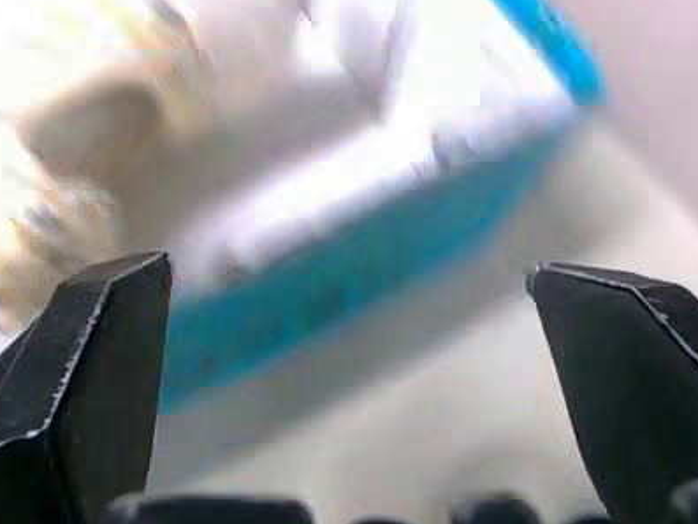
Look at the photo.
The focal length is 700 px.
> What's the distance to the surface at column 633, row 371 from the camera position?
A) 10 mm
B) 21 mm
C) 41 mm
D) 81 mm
D
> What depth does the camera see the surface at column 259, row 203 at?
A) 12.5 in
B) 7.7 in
B
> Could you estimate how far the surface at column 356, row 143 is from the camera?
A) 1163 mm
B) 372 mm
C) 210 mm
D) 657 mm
C
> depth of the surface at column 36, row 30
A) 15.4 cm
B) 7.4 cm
A
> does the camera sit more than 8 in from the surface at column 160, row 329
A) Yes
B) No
B
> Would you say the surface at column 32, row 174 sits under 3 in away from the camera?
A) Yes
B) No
B
